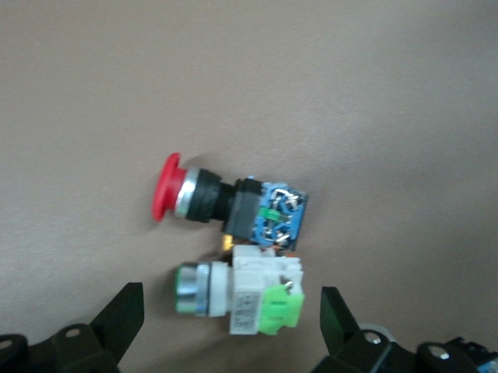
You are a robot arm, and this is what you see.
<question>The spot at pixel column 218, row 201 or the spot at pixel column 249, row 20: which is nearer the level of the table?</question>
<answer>The spot at pixel column 249, row 20.</answer>
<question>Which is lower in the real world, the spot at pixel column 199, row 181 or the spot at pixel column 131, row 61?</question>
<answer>The spot at pixel column 131, row 61.</answer>
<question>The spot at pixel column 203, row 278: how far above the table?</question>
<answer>About 3.1 cm.</answer>
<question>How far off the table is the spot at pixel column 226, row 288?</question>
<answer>About 3.3 cm.</answer>
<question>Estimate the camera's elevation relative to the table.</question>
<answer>About 18.4 cm.</answer>
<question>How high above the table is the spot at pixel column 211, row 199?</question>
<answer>About 2.9 cm.</answer>
